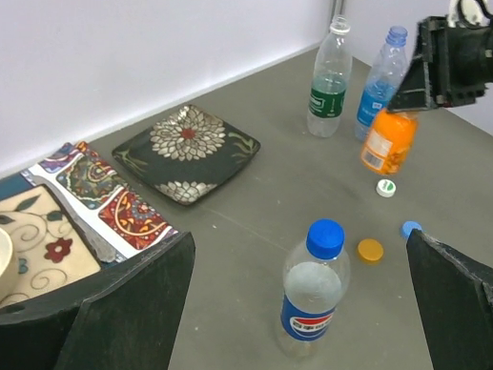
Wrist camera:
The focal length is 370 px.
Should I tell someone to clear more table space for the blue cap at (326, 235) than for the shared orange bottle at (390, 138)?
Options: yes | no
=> no
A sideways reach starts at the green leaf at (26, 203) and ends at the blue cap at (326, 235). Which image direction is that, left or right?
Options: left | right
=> right
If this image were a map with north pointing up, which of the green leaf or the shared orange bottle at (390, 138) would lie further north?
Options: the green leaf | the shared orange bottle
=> the shared orange bottle
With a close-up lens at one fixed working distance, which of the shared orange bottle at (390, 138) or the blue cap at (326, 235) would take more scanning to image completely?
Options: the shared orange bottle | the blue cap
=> the shared orange bottle
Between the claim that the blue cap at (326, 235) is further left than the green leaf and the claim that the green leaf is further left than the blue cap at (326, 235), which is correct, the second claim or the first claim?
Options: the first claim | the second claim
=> the second claim
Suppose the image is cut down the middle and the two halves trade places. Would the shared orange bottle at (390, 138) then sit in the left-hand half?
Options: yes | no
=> yes
